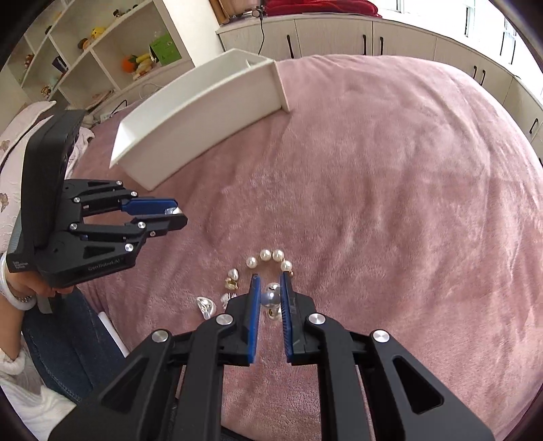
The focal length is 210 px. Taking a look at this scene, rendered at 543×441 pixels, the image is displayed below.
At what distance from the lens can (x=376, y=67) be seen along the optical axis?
318 millimetres

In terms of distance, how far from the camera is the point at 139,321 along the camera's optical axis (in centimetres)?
21.6

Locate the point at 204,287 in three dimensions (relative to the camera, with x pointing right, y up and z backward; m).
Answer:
(-0.075, -0.070, -0.220)

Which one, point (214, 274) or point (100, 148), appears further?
point (100, 148)

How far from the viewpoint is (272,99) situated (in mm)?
297

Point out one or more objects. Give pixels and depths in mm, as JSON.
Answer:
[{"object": "pearl earring", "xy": [272, 299], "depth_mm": 111}]

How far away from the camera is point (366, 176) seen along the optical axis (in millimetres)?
223

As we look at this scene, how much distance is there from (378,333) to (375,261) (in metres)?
0.14

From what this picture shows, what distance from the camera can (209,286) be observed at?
0.720ft

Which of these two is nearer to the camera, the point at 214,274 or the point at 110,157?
the point at 214,274

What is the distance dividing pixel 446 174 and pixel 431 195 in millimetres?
50

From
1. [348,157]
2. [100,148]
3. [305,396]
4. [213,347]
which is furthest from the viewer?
[100,148]

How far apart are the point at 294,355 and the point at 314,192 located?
0.20m

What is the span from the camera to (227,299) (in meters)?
0.21

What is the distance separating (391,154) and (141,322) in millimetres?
395

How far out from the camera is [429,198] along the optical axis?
0.624ft

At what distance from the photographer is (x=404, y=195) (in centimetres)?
20.2

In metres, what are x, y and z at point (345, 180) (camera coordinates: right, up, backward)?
(0.087, 0.053, -0.228)
